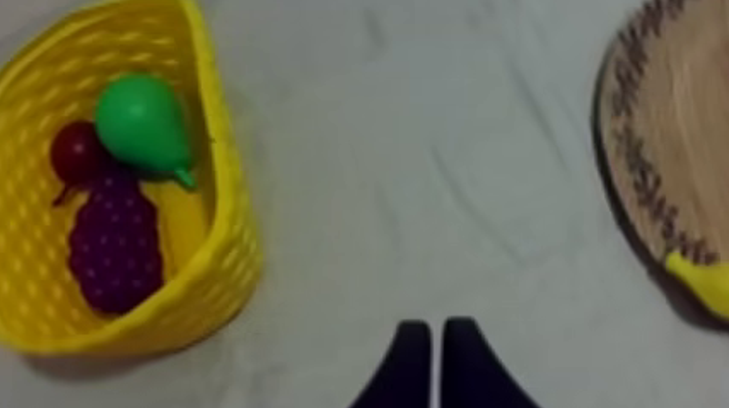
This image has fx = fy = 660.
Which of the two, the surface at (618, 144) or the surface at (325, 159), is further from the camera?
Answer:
surface at (325, 159)
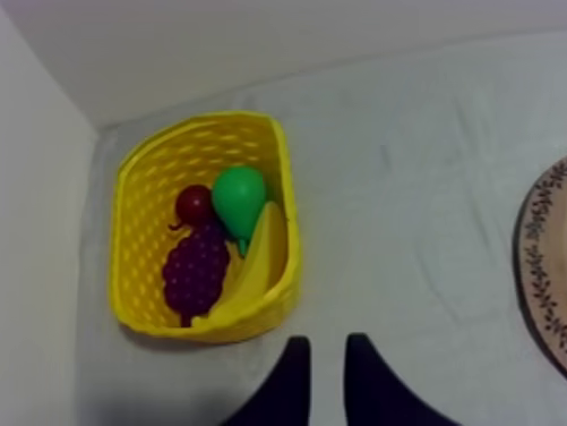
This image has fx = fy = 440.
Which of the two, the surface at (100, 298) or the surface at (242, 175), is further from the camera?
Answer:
surface at (100, 298)
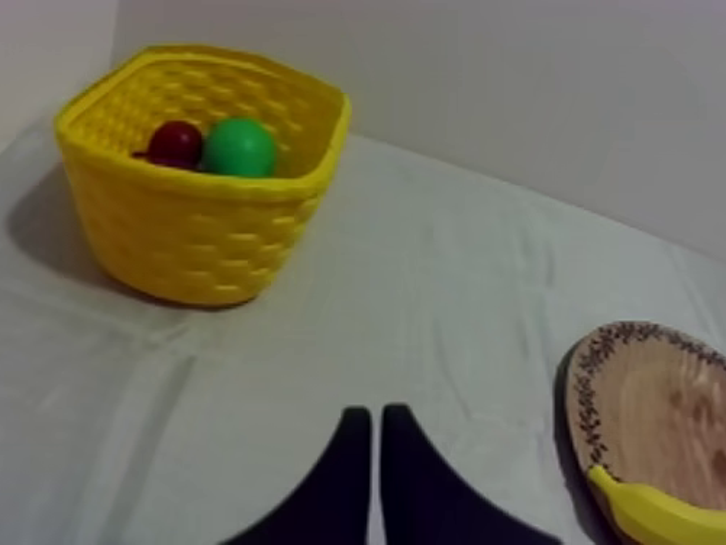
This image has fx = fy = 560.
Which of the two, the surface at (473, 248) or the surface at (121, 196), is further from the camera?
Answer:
surface at (473, 248)
